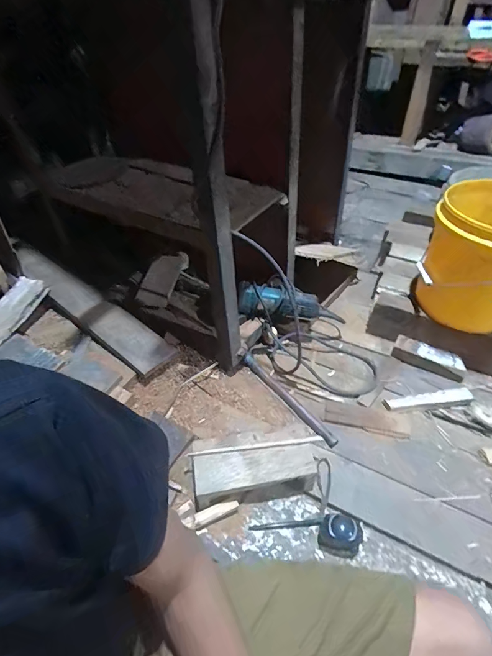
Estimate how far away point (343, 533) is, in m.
0.59
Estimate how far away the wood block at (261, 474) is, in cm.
69.4
